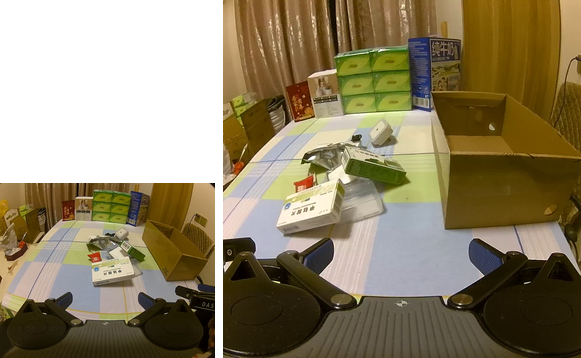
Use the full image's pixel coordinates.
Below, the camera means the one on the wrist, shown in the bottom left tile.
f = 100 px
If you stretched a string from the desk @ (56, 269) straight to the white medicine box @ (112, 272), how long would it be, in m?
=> 0.199 meters
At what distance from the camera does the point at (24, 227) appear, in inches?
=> 31.3 inches
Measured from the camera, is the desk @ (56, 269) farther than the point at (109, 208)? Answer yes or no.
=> No
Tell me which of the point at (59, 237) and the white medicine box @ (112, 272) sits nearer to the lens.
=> The white medicine box @ (112, 272)
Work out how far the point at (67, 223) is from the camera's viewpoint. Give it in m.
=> 0.635 meters
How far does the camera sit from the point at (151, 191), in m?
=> 0.610 meters
